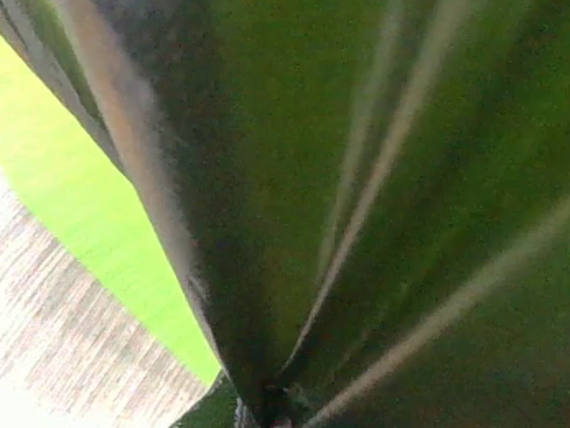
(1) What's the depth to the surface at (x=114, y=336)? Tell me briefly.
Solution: 13.3 in or so.
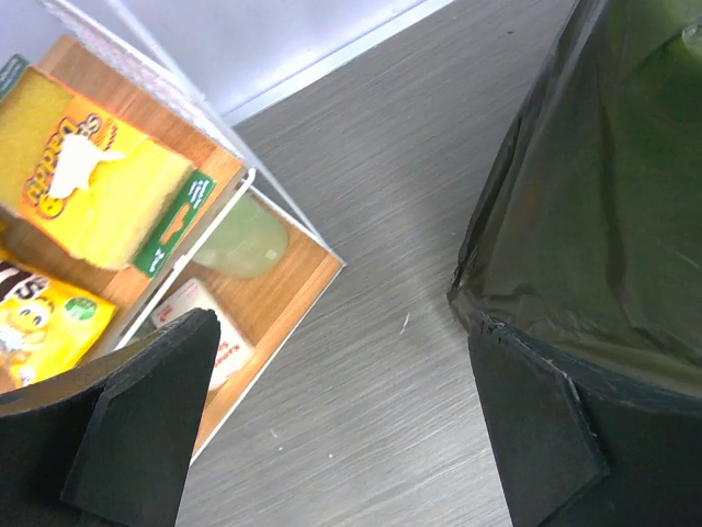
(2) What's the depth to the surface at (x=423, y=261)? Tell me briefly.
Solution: 18.8 in or so.
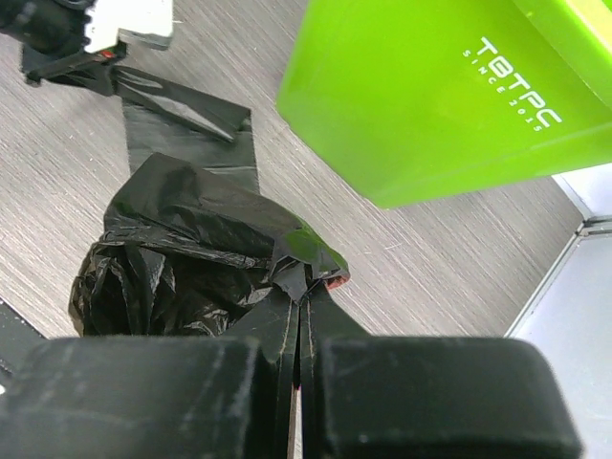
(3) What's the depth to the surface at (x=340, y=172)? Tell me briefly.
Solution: 20.8 in or so.
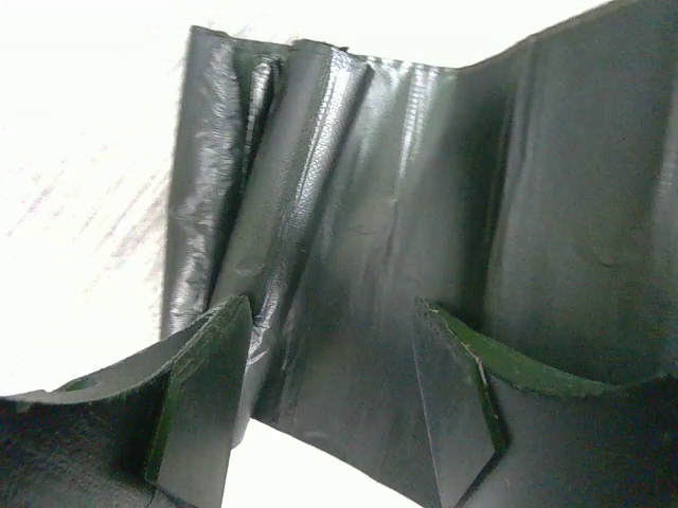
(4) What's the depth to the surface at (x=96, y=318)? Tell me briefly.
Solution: 7.2 in or so.
